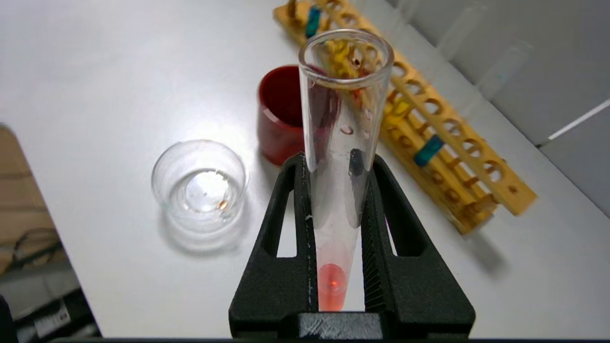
Please report how much more distance separates the camera from the spot at (559, 66) than from the spot at (245, 194). (Unit: m)
Answer: 0.06
How far is the spot at (74, 137) away from the spot at (494, 289)? (Unit: m)
Answer: 0.49
The spot at (202, 154) — depth? (Unit: m)
Answer: 0.34
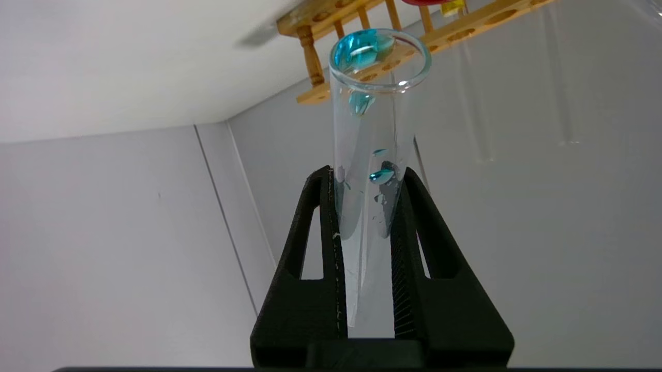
Please report how much more distance separates the camera from the spot at (117, 235) than from the spot at (605, 212). (Unit: m)
Answer: 0.14
How far is the spot at (466, 81) away from the spot at (130, 72)? (Unit: m)
Answer: 0.41
The spot at (130, 72) — depth? (Unit: m)
Answer: 0.36
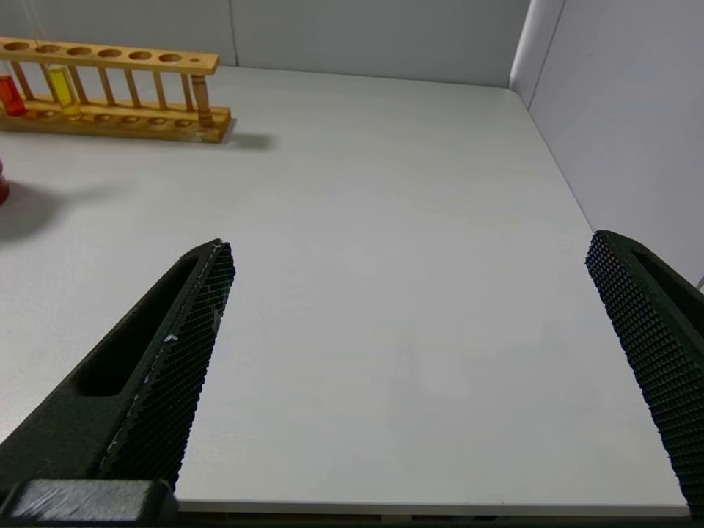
Please report how much more distance separates the camera from the spot at (18, 197) than from the spot at (609, 476). (Unit: m)
Answer: 0.17
How far is the spot at (18, 197) away from the spot at (39, 141)? (Unit: m)
Answer: 0.10
The spot at (606, 114) — depth? (Unit: m)
Answer: 0.46
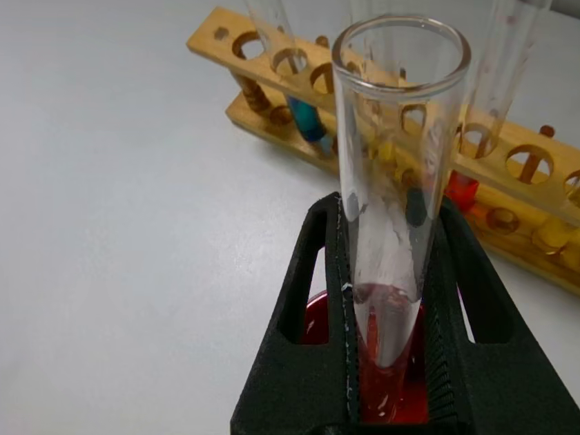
How far is the spot at (449, 332) away from the spot at (554, 146)? (Unit: m)
Answer: 0.16
The spot at (554, 146) — depth? (Unit: m)
Answer: 0.21
